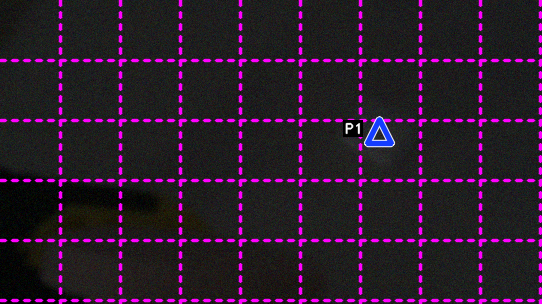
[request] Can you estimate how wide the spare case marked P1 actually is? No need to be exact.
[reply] 58 millimetres
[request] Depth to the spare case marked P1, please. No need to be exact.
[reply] 323 millimetres
